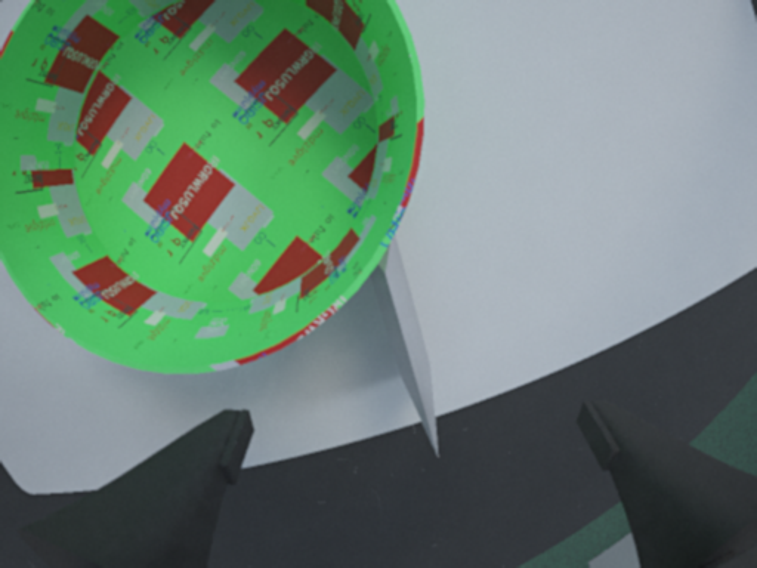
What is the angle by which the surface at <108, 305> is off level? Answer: 90°.
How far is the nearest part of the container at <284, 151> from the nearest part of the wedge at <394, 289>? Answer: 0.4 centimetres.
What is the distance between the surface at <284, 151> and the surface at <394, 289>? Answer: 7.4 centimetres.
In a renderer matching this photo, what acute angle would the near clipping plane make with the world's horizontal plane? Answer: 18°.
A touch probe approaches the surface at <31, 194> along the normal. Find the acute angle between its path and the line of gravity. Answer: 90°.
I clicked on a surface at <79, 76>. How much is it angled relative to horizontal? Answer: 90°.
